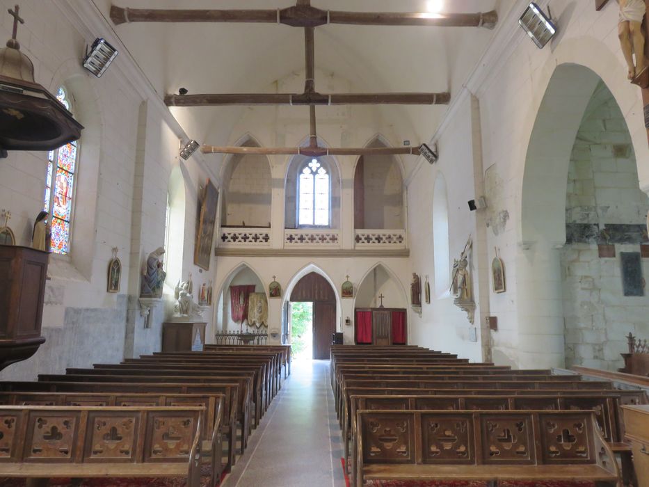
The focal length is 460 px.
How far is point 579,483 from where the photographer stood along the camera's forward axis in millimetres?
3887

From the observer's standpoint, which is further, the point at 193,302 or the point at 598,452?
the point at 193,302

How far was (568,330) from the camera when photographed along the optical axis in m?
7.23

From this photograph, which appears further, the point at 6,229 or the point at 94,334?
the point at 94,334

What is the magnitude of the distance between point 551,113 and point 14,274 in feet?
22.4

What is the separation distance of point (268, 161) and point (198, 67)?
549 cm

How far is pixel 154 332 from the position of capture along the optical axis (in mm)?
9773

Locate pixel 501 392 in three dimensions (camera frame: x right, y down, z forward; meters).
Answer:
(1.69, 1.42, 4.42)

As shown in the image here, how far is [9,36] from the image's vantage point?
18.0 feet

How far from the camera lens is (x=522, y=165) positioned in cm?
714

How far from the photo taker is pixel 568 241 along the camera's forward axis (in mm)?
7434

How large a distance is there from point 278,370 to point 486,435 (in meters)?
6.64

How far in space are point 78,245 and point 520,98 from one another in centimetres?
744

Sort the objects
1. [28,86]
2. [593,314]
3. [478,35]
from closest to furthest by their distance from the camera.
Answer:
[28,86]
[593,314]
[478,35]

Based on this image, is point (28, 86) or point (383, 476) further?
point (28, 86)

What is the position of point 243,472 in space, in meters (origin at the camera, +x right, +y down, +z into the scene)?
(-0.74, 2.09, 4.25)

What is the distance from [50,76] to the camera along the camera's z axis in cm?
644

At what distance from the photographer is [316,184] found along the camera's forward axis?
58.5 ft

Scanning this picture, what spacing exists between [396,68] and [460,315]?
7024mm

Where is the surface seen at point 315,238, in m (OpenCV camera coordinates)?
(-0.32, -0.19, 16.50)

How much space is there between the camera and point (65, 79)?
7066 millimetres

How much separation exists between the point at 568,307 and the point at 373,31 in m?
9.01

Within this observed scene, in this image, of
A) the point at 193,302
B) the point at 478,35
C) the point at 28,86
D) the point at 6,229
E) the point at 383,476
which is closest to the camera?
the point at 383,476
